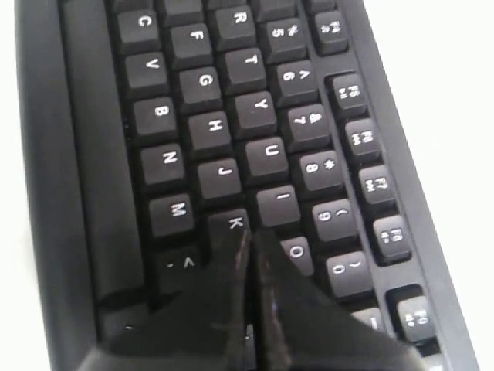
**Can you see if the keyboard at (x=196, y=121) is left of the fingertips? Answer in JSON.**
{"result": true}

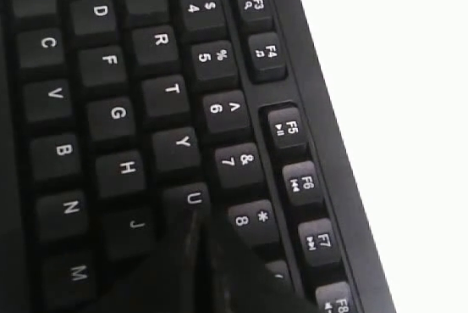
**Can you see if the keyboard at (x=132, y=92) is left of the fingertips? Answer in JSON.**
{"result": true}

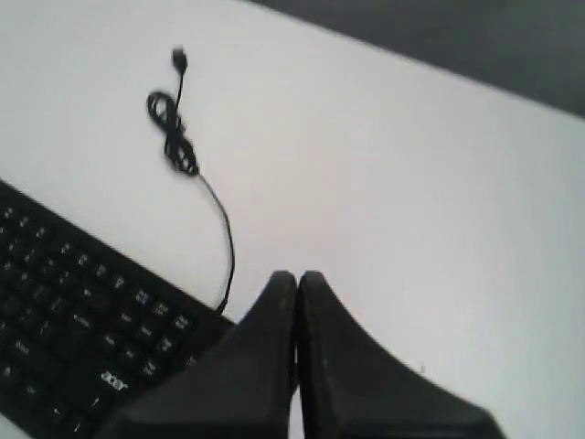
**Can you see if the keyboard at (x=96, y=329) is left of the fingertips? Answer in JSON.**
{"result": true}

